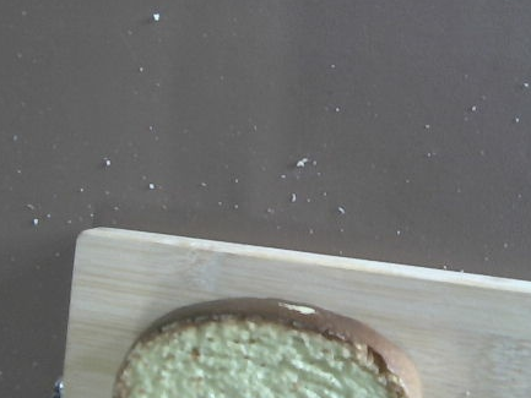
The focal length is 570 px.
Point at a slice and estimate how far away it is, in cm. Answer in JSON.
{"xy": [231, 381], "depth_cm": 18.7}
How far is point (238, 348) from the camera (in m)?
0.187
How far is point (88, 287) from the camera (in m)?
0.218
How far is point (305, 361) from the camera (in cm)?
18.3
